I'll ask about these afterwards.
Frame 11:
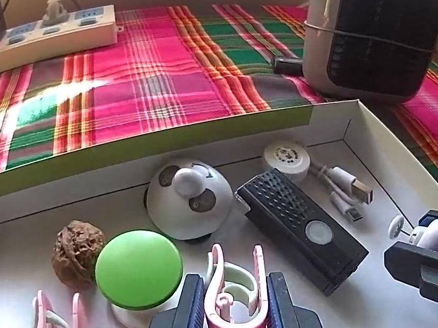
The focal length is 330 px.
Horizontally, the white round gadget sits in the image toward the right.
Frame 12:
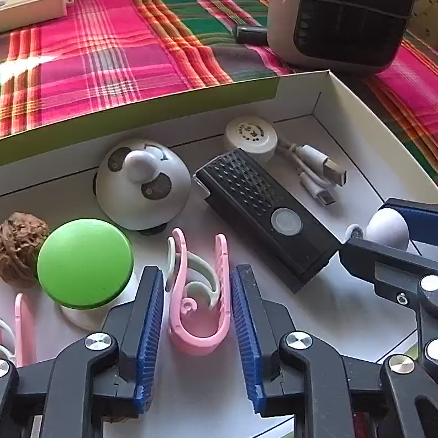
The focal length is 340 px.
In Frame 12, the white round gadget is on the left.
